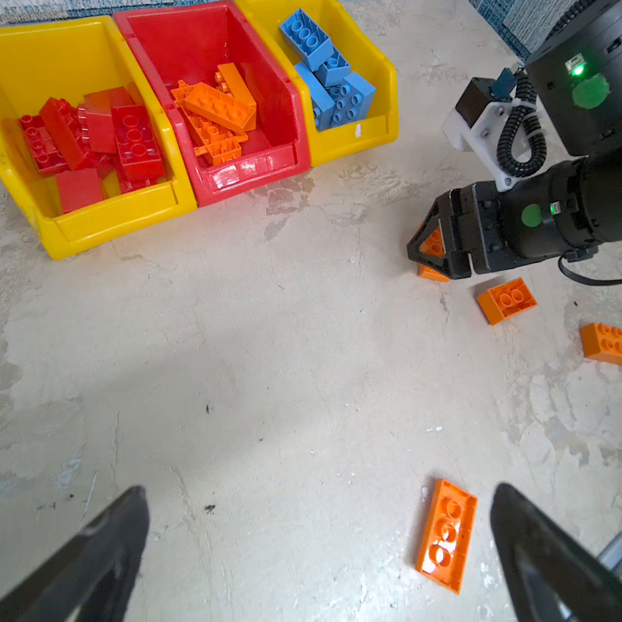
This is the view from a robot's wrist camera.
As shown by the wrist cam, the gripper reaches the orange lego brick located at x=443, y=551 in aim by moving down.
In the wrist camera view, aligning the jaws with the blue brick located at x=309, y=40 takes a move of 1 cm to the left and 16 cm up.
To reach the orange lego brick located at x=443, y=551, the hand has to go right.
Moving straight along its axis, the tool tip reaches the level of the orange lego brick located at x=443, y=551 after 9 cm.
